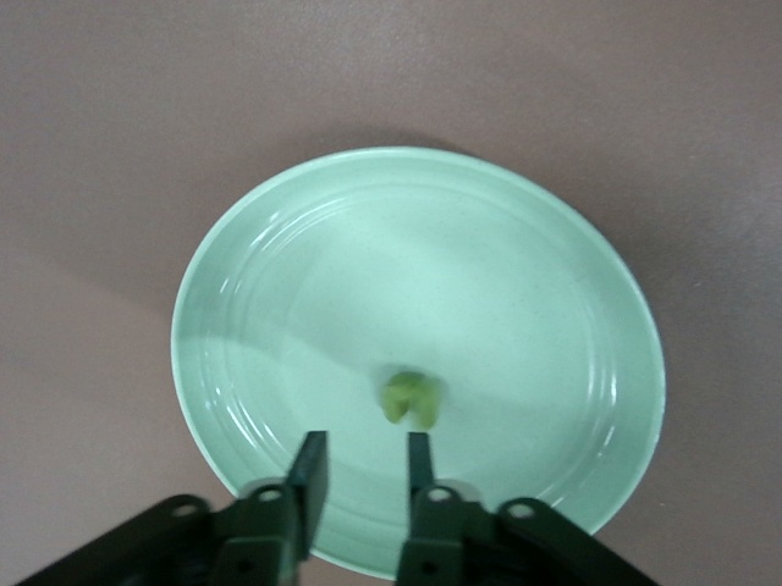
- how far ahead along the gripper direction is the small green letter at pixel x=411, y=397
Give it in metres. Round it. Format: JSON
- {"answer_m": 0.04}
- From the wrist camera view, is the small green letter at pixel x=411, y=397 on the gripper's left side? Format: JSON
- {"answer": false}
